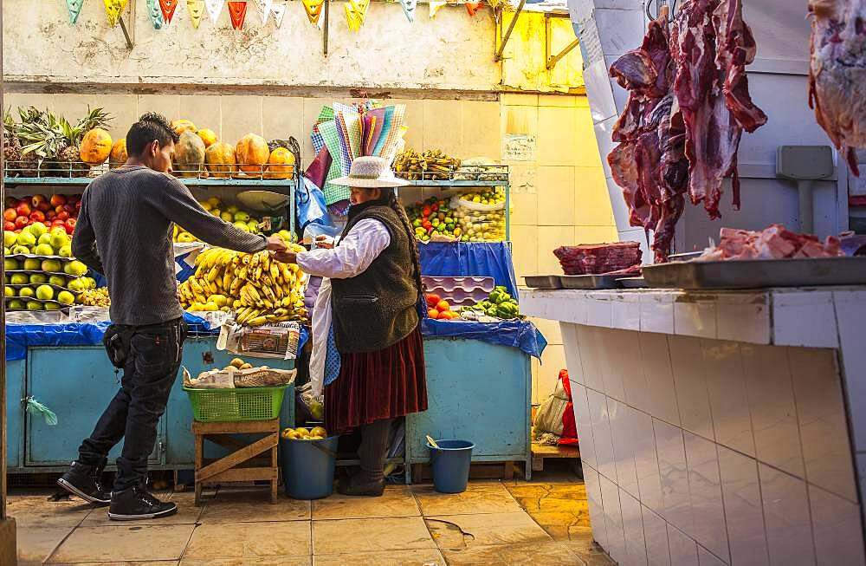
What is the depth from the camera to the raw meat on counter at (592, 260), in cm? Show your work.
Edges: (556, 257), (642, 253)
Physical size across the view ~ 35.6 cm
Apparent size = sqrt((642 - 556)**2 + (257 - 253)**2) = 86 px
Focal length ~ 830 px
Distance from the camera = focal length * physical size / apparent size = 830 * 35.6 / 86 = 343.6 cm
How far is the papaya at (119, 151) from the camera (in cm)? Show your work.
Edges: (118, 139), (118, 167)
Physical size across the view ~ 20.7 cm
Apparent size = 167 - 139 = 28 px
Distance from the camera = focal length * physical size / apparent size = 830 * 20.7 / 28 = 613.6 cm
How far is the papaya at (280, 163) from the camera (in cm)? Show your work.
Edges: (280, 147), (280, 179)
Physical size across the view ~ 24.9 cm
Apparent size = 179 - 147 = 32 px
Distance from the camera = focal length * physical size / apparent size = 830 * 24.9 / 32 = 645.8 cm
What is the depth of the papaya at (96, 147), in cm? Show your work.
Edges: (96, 128), (96, 165)
Physical size across the view ~ 27.9 cm
Apparent size = 165 - 128 = 37 px
Distance from the camera = focal length * physical size / apparent size = 830 * 27.9 / 37 = 625.9 cm
